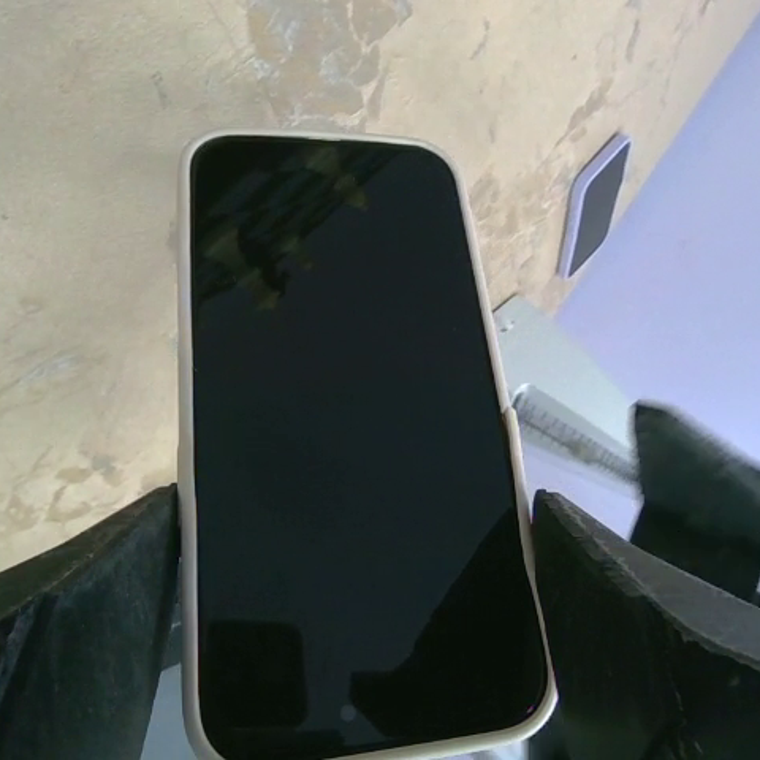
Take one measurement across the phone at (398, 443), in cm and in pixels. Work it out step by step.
True span ~ 7.5 cm
Endpoints: (180, 448), (519, 441)
Span in the image = sqrt((519 - 180)**2 + (448 - 441)**2) = 339 px
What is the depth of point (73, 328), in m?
0.248
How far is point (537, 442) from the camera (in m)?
0.606
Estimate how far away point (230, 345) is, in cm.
15.0
